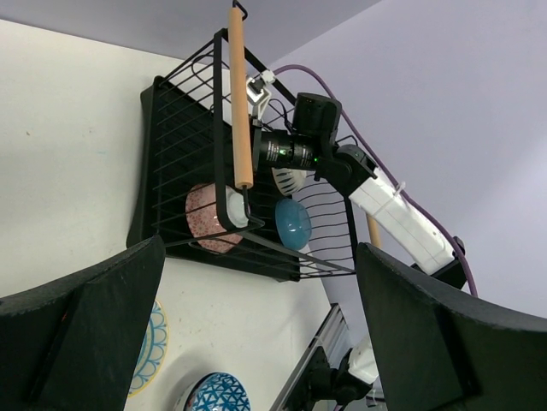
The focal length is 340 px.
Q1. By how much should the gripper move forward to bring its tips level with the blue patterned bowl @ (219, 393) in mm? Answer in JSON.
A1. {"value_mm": 17}

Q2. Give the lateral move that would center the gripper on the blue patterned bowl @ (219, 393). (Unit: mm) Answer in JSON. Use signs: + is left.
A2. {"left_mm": 71}

